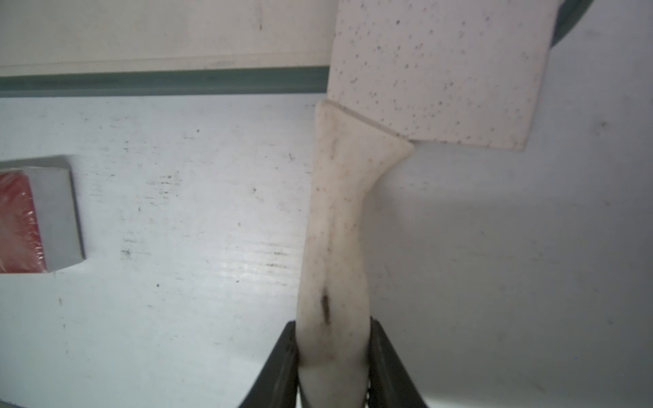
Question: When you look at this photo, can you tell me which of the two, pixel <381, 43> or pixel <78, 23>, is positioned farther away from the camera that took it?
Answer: Looks like pixel <78, 23>.

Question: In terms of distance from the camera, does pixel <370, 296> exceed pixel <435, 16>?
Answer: Yes

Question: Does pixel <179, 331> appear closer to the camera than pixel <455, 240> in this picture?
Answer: No

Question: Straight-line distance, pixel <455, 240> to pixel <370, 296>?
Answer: The distance is about 4.2 cm.

